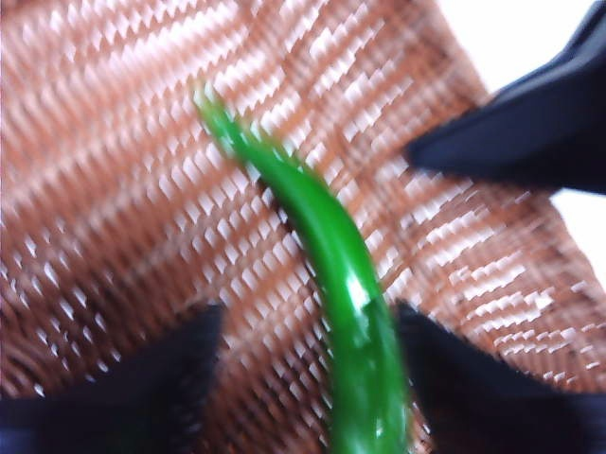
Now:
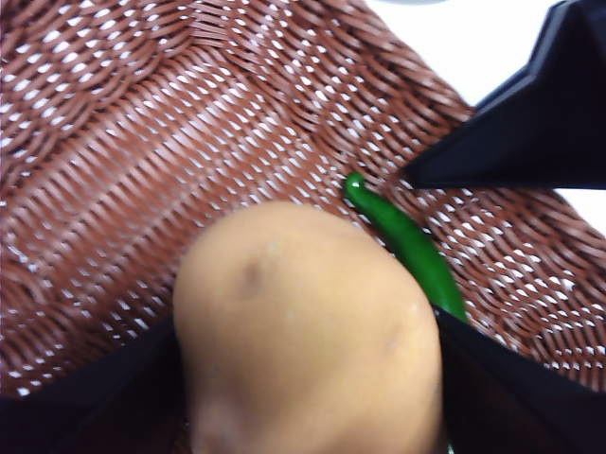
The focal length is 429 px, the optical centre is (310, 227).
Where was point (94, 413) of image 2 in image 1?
on the gripper
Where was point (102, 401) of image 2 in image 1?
on the gripper
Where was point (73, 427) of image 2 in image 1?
on the gripper
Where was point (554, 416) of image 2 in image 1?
on the gripper
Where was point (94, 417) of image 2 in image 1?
on the gripper
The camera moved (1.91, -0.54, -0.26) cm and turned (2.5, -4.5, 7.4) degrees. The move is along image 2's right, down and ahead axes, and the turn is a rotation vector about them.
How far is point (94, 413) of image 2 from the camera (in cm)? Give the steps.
Same point in image 1: it moves with the camera, so can't triangulate
Depth by eye: about 7.6 cm
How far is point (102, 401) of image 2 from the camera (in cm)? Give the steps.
Same point in image 1: it moves with the camera, so can't triangulate
Depth by eye: about 7.8 cm
